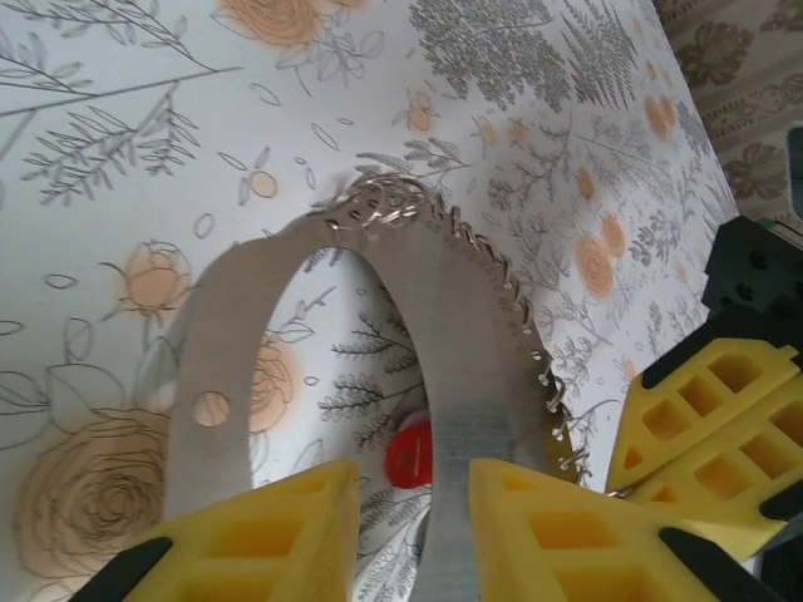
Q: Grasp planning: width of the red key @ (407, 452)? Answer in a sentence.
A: I'd put it at 0.015 meters.
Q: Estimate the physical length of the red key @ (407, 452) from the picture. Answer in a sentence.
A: I'd guess 0.024 meters.
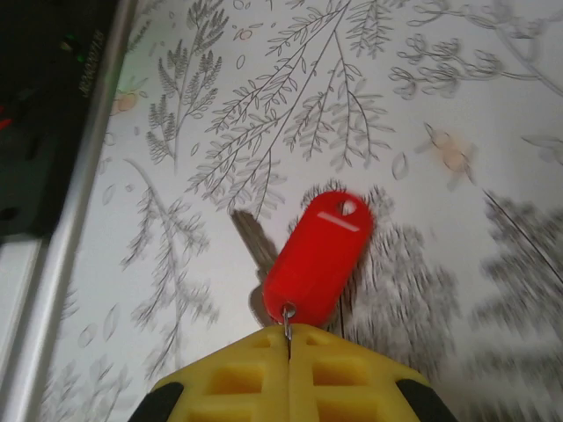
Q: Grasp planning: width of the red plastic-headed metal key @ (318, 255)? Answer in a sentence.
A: I'd put it at 0.022 meters.
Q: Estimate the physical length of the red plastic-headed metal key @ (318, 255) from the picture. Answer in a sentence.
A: I'd guess 0.041 meters.
